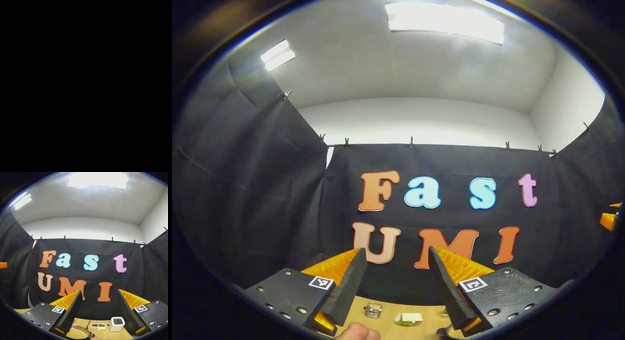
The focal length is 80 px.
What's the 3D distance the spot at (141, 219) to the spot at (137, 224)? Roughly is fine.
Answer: 24 cm
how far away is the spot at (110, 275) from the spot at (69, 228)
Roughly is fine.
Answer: 151 cm
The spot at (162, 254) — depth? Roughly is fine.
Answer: 49 cm
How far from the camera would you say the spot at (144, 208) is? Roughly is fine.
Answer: 97 cm
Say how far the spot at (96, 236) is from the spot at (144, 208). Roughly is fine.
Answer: 151 cm
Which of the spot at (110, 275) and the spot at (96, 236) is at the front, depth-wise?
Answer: The spot at (110, 275)
